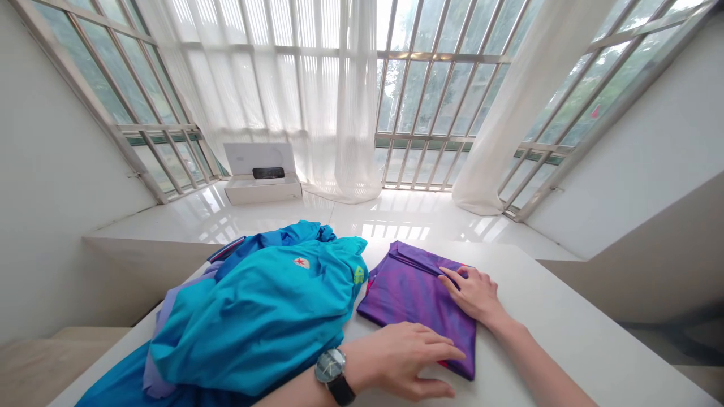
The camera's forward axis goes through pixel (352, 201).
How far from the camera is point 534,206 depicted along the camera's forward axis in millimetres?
792

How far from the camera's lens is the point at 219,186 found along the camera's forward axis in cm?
133.3

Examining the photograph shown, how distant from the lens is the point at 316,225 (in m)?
0.540

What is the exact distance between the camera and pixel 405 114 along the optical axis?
919 millimetres

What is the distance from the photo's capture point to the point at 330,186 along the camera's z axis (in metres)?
1.066

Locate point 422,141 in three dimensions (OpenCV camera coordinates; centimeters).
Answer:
(39.8, -45.6, 99.7)

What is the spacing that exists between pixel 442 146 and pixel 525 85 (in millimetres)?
404

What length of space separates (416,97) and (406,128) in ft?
0.628

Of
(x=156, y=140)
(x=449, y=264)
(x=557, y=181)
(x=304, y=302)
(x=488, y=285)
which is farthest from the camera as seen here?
(x=156, y=140)

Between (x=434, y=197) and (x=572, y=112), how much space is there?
0.725 metres

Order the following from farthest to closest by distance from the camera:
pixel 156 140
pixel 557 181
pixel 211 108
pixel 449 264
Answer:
pixel 211 108
pixel 156 140
pixel 557 181
pixel 449 264

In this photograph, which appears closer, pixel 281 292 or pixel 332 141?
pixel 281 292

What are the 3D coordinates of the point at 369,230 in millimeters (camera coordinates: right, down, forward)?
(139, 309, 1474)

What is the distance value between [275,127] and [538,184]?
132.2cm

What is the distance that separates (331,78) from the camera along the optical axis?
30.71 inches

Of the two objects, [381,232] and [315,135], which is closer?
[315,135]

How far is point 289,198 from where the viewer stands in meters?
0.985

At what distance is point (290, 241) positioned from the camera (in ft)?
1.498

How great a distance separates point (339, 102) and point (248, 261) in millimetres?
925

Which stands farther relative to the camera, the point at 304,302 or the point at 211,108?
the point at 211,108

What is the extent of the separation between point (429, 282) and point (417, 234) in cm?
109.0

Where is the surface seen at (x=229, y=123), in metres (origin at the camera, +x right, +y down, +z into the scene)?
(-0.665, -0.560, 0.942)

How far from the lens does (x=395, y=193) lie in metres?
1.223
